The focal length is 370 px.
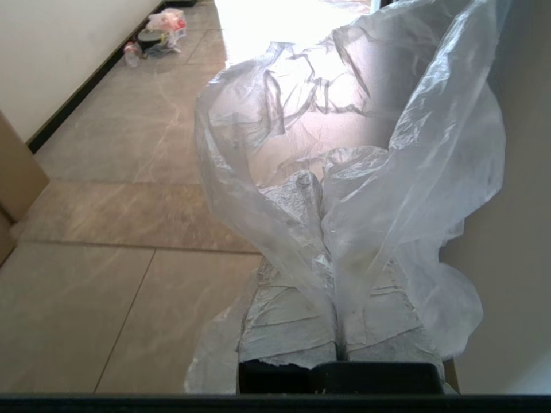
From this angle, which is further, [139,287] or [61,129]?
[61,129]

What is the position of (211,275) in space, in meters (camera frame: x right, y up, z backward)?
(-0.158, -0.171, -0.926)

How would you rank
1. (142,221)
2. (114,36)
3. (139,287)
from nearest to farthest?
(139,287), (142,221), (114,36)

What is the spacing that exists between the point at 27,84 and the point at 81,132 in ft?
0.748

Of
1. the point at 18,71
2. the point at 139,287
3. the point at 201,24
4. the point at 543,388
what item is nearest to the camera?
the point at 543,388

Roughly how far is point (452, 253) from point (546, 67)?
37.2cm

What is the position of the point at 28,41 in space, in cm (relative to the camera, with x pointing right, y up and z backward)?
(-87.6, 58.7, -133.8)

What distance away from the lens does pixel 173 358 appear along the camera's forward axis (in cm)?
78.7

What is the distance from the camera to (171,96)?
156.1 cm

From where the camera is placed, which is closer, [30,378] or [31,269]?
[30,378]

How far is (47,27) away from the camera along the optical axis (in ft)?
4.656

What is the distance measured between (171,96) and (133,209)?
0.655 meters

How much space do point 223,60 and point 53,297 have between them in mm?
1285

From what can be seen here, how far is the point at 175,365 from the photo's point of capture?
77.7 centimetres

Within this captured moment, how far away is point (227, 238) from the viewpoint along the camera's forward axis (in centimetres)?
100.5

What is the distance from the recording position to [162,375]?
766 mm

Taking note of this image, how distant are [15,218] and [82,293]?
1.236 ft

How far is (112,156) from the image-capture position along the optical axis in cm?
130.2

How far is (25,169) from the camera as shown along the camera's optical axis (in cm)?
113.0

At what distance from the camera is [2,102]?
1.238 metres

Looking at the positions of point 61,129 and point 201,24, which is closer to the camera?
point 61,129

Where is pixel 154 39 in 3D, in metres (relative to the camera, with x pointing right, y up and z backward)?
(-0.587, 0.810, -1.812)

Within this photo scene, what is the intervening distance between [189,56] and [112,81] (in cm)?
37.8
